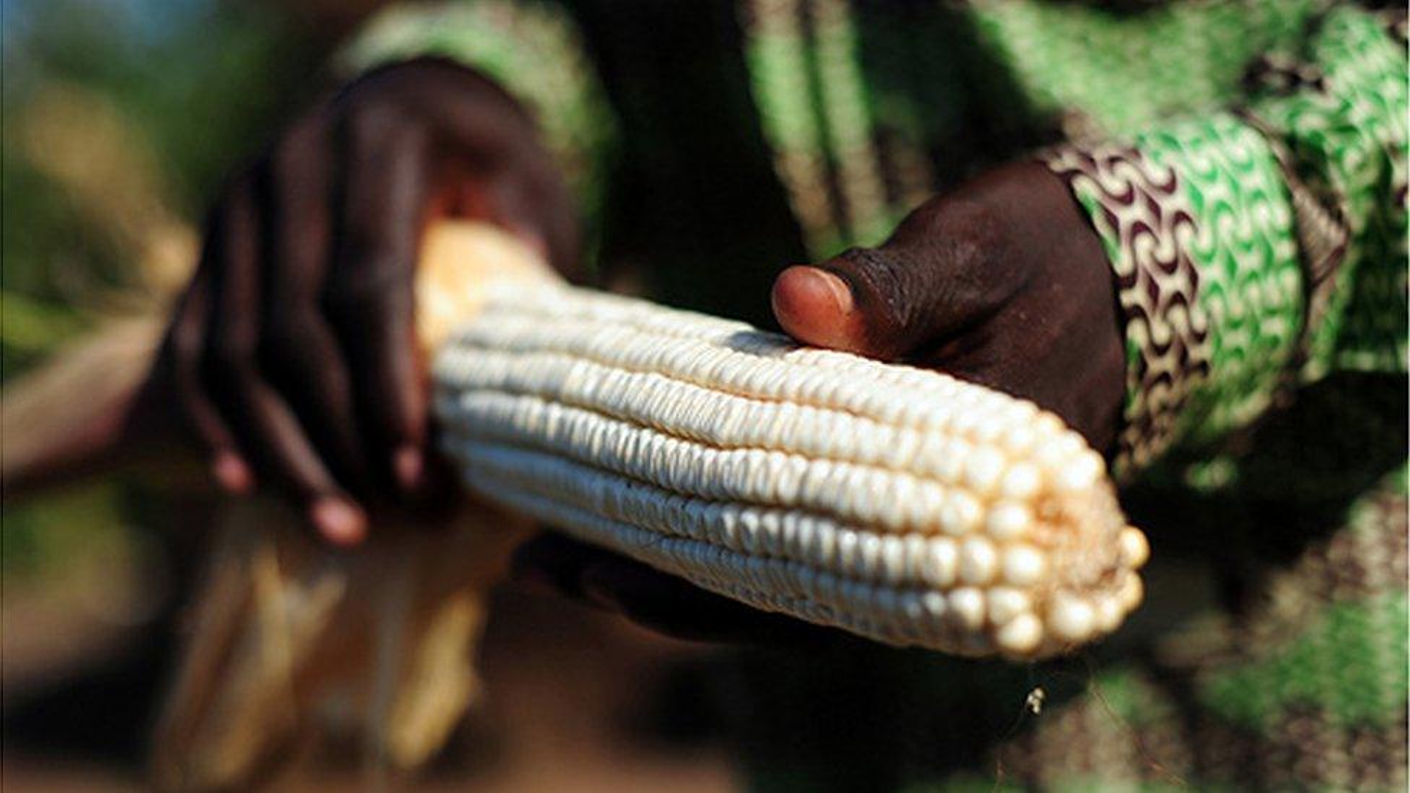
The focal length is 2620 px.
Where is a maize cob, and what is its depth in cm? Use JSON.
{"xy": [788, 470], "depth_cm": 56.5}
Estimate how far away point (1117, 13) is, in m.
0.713
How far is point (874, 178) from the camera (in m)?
0.750
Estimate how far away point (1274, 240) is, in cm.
61.7
